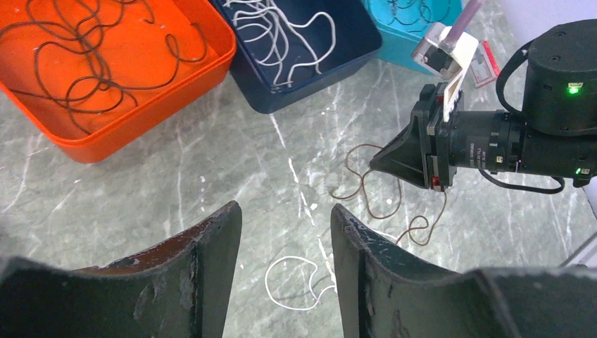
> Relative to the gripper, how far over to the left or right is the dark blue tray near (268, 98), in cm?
left 2.7
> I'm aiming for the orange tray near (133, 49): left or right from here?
left
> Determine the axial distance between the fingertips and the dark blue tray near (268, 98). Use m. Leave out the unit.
0.181
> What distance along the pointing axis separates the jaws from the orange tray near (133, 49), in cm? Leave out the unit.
21.0
